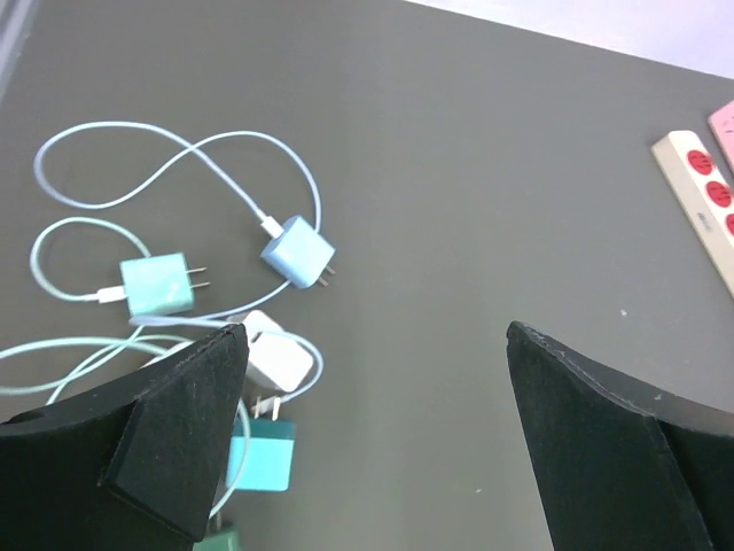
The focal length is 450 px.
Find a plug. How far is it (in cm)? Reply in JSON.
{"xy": [296, 251], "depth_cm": 34.6}
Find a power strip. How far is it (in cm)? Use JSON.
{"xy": [692, 172], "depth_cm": 52.4}
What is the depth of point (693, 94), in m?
0.64
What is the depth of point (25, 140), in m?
0.36
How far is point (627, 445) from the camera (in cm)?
7.7
